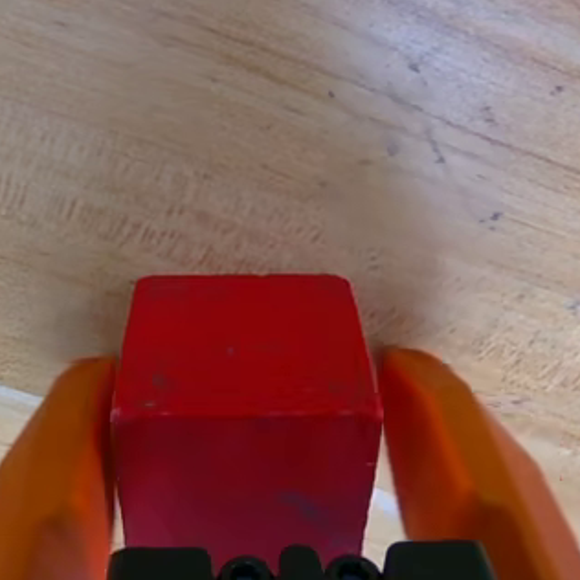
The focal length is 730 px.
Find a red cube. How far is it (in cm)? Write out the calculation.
Location: (246, 399)
Endpoints: (112, 423), (380, 423)
Apparent span = 380 - 112 = 268 px
Physical span ≈ 3.9 cm
Distance = focal length * physical span / apparent span = 730 * 3.9 / 268 = 10.6 cm
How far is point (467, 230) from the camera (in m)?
0.130
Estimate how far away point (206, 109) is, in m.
0.119
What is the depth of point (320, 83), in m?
0.116
